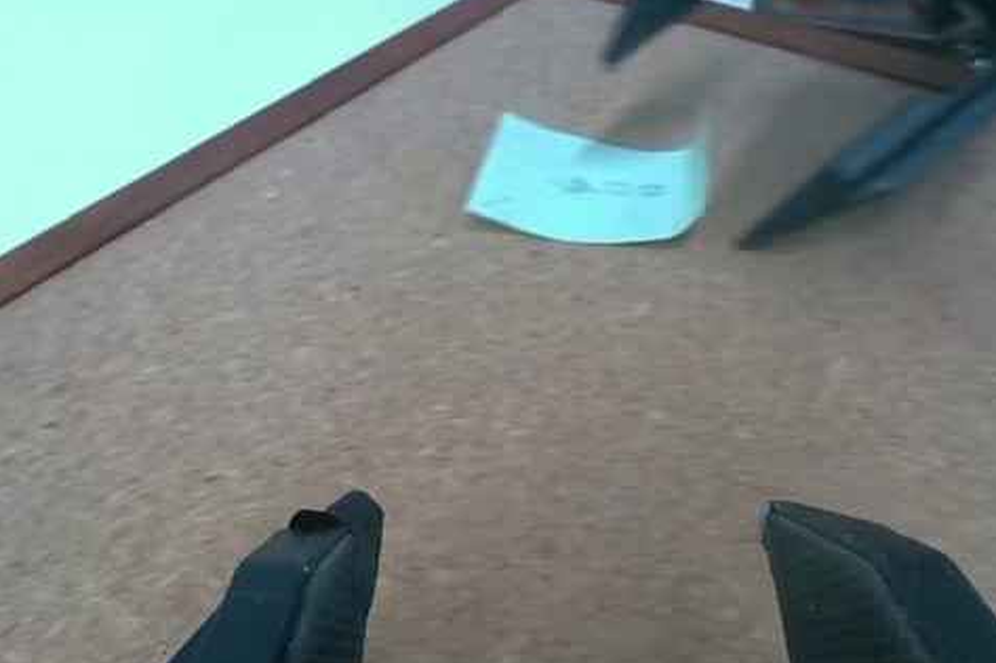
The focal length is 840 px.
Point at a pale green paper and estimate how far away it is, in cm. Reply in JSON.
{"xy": [552, 184], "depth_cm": 24.5}
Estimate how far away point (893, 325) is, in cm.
20.1
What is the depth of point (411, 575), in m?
0.161
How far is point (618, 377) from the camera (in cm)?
19.3
